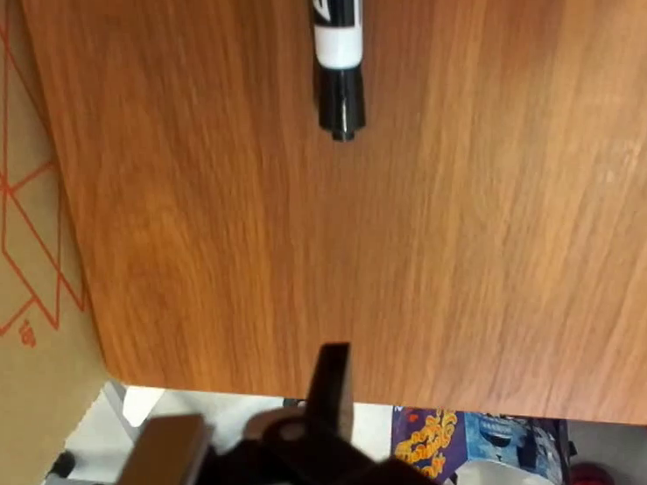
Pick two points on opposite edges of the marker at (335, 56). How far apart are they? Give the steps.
Actual size: about 1.6 cm
Opposite edges: (316, 57), (362, 56)
Size in pixels = sqrt((362 - 316)^2 + (57 - 56)^2) = 46 px
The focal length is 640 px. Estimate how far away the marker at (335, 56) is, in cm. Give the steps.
Distance from the camera = focal length * actual size / size in pixels = 640 * 1.6 / 46 = 22.3 cm
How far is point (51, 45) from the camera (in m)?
0.242
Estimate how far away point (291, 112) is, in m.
0.253
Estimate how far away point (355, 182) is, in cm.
27.0
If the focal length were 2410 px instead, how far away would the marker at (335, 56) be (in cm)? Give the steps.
Distance from the camera = focal length * actual size / size in pixels = 2410 * 1.6 / 46 = 83.8 cm
